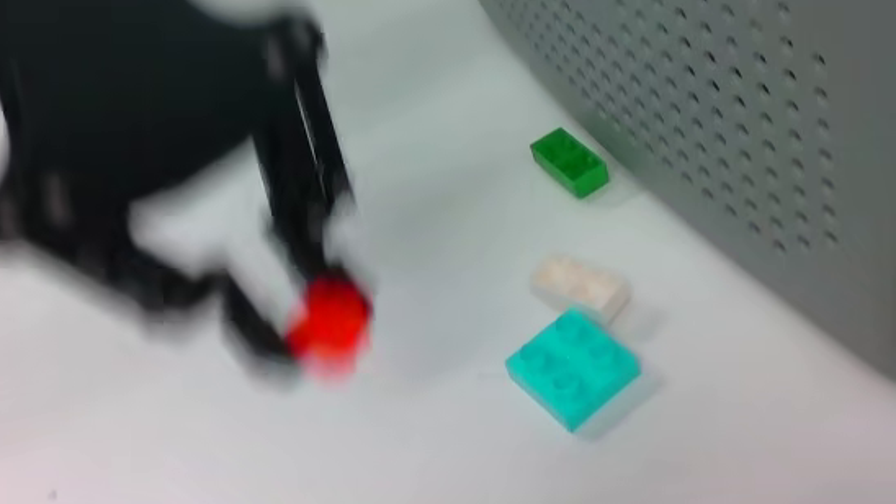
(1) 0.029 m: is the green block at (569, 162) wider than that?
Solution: no
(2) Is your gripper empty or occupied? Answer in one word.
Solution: Occupied
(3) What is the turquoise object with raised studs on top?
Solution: A toy building brick
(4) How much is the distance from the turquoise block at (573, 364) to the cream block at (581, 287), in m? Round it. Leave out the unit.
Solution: 0.03
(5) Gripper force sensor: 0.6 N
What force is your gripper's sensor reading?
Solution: My gripper's force sensor reads 0.6 N.
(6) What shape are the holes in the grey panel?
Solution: Small and round
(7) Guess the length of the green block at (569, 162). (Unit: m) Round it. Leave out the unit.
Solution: 0.03
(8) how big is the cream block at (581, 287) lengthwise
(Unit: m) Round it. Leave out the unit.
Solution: 0.04
